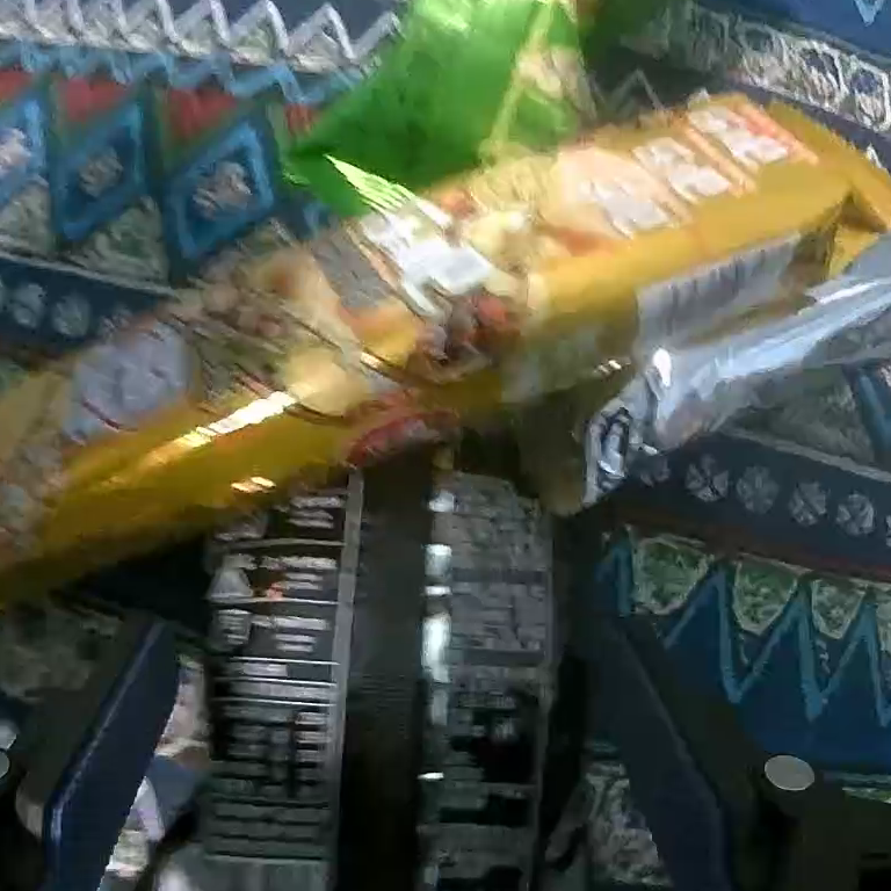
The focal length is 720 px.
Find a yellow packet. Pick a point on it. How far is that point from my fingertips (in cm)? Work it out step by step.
Where the fingertips would meet: at (390, 644), depth ≈ 12.9 cm
Yellow packet: at (515, 283), depth ≈ 10.6 cm
Ahead = object depth - fingertip depth = 10.6 - 12.9 = -2.3 cm
Right of the fingertips ≈ 1.9 cm
Down from the fingertips ≈ -6.1 cm
Distance = √(ahead² + right² + down²) = √((-2.3)² + 1.9² + (-6.1)²) = 6.8 cm
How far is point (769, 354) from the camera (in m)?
0.125
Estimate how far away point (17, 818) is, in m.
0.065
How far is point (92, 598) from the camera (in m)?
0.149
